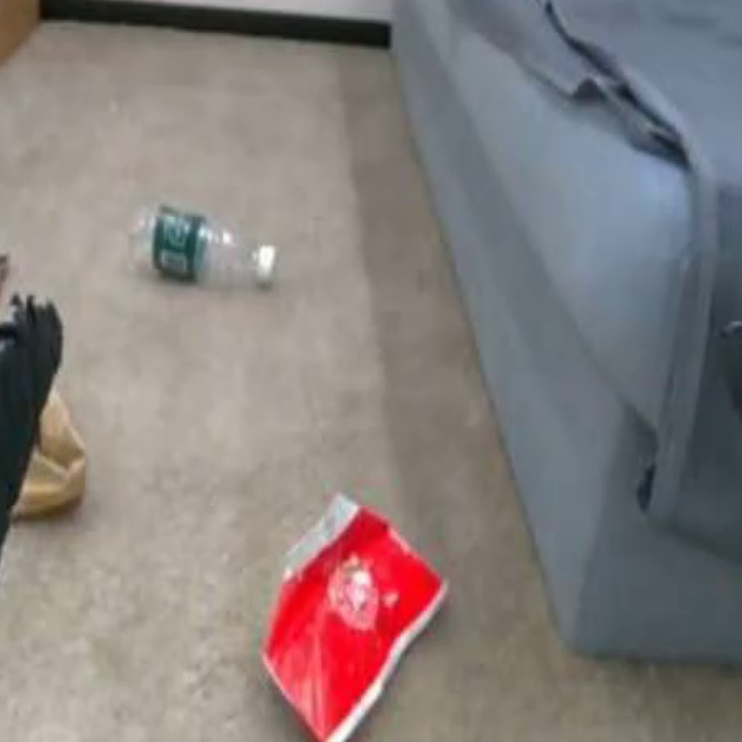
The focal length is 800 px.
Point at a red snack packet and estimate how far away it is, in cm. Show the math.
Location: (357, 600)
Edges: (286, 695), (397, 532)
Apparent span = √((397 − 286)² + (695 − 532)²) = 197 px
Physical span ≈ 14.0 cm
Depth = focal length × physical span / apparent span = 800 × 14.0 / 197 = 56.9 cm
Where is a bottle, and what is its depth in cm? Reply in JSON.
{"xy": [183, 247], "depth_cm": 96.1}
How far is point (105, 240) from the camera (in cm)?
104.8
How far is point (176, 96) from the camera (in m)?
1.503
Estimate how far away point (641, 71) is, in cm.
58.8
